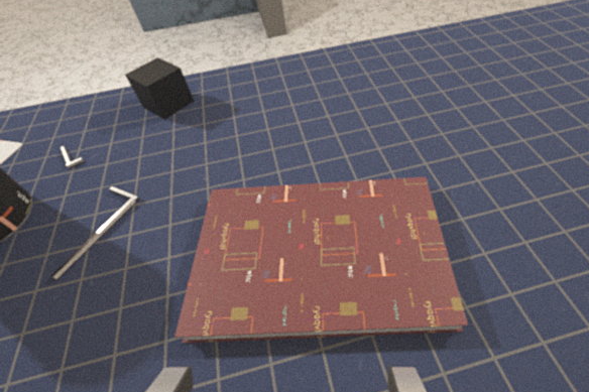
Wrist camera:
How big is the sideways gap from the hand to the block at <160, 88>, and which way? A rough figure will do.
16 cm to the left
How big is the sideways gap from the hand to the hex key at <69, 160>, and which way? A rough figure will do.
24 cm to the left
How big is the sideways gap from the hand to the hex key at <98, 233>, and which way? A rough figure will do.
17 cm to the left
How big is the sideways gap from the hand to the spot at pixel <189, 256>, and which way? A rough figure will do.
9 cm to the left
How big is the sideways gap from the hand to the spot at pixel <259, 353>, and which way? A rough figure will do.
3 cm to the left
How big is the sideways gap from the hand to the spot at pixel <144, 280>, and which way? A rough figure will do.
12 cm to the left
